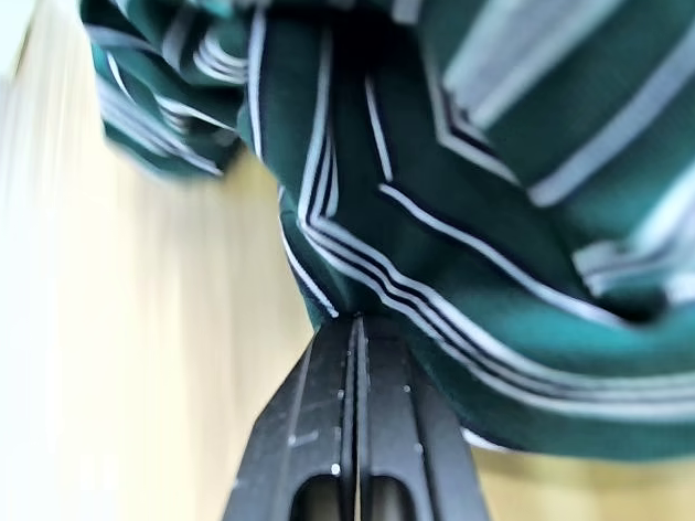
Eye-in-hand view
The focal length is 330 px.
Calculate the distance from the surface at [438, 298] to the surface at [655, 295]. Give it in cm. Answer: 4.3 cm
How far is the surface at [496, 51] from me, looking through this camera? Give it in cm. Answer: 8.2 cm
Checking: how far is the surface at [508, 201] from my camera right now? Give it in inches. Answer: 3.1 in
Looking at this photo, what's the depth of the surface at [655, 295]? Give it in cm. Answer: 6.7 cm
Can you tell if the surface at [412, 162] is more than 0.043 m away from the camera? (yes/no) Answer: yes
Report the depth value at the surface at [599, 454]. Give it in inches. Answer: 2.8 in
